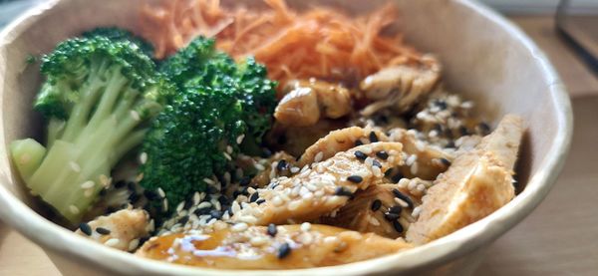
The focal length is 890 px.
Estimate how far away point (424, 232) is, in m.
0.233
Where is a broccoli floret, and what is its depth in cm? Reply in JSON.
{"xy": [89, 120], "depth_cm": 26.6}
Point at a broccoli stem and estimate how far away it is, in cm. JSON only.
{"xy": [83, 145], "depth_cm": 26.0}
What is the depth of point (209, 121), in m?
0.266
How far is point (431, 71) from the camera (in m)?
0.316
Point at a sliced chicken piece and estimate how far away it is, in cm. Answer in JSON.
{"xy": [271, 248], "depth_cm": 22.2}
